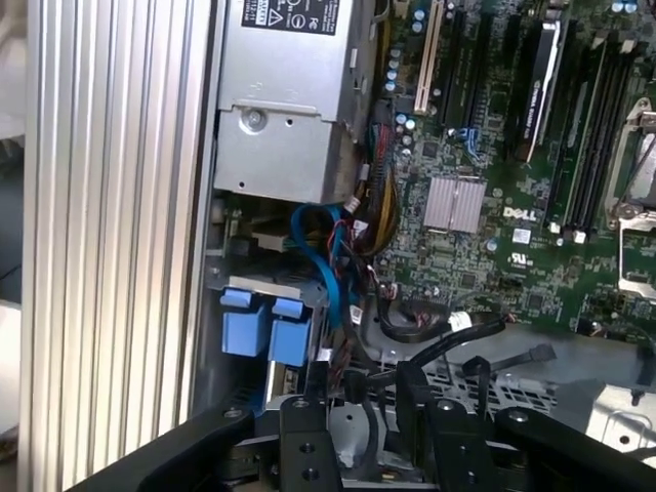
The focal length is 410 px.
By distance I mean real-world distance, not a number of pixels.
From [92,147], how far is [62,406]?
1.004 feet

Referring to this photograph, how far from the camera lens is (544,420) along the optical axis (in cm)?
10.3

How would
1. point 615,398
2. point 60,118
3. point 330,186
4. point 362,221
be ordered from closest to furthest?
point 330,186 → point 615,398 → point 362,221 → point 60,118

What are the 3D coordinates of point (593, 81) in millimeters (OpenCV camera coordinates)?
(195, -125, 295)

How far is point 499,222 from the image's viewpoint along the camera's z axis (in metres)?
0.337

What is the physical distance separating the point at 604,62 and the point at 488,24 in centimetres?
8.8

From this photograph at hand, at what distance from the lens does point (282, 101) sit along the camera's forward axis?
0.211 metres

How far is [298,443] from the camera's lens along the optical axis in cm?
9.1

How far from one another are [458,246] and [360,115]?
0.140 metres

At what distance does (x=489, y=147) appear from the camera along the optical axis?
329 millimetres

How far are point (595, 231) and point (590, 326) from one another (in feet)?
0.264

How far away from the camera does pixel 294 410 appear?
10.7 cm

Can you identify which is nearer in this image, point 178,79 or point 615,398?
point 615,398

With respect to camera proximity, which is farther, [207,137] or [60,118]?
[60,118]

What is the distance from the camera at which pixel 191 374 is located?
9.60 inches

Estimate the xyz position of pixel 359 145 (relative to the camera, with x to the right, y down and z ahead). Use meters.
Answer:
(0.024, -0.083, 0.318)

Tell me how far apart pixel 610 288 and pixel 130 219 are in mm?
452

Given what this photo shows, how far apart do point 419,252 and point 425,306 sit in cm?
4.8

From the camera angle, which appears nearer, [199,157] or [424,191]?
[199,157]

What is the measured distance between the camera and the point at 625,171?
12.36 inches

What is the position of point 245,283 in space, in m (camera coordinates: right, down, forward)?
(-0.050, 0.019, 0.241)

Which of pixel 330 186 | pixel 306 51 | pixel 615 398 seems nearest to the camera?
pixel 306 51

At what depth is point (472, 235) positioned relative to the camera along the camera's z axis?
13.47 inches
